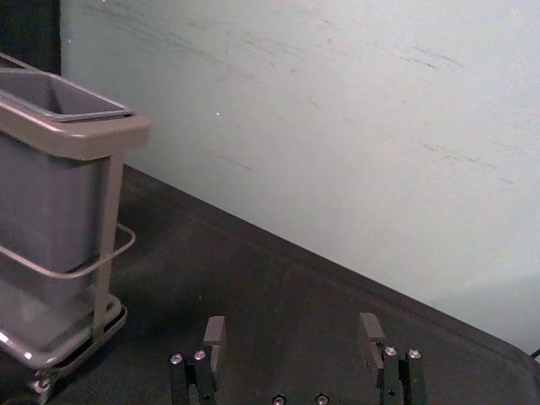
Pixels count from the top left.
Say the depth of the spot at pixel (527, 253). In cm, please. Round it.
61 centimeters
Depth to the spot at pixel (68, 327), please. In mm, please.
226 millimeters
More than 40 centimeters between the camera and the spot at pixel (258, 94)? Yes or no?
Yes
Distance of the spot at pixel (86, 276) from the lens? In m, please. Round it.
0.20 meters
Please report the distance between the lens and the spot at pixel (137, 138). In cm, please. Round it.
18 centimeters
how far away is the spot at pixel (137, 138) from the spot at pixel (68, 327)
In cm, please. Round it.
15 centimeters
